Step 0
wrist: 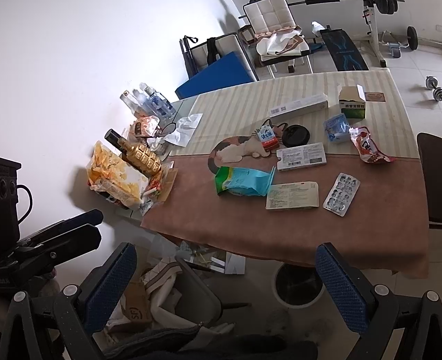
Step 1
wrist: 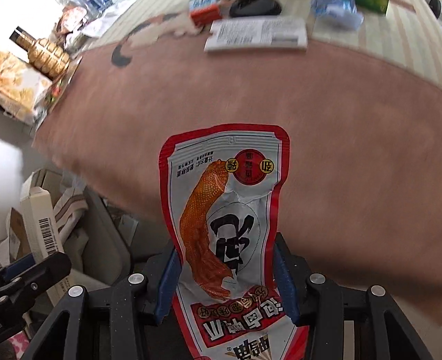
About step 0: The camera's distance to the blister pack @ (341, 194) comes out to 48.3 centimeters.
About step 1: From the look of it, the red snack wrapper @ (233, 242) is 10.0 centimeters from the camera.
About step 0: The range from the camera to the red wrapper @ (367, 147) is 48.9 centimeters.
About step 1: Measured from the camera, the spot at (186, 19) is 32.2 centimeters away.
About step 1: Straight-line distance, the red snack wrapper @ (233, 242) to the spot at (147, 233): 109.0 centimeters.
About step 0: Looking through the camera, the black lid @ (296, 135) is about 62.7 centimeters away.
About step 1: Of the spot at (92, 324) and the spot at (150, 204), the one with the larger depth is the spot at (150, 204).
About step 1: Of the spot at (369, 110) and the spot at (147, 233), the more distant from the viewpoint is the spot at (147, 233).
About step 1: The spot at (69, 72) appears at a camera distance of 42.0 centimeters.
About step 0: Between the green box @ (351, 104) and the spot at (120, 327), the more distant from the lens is the spot at (120, 327).
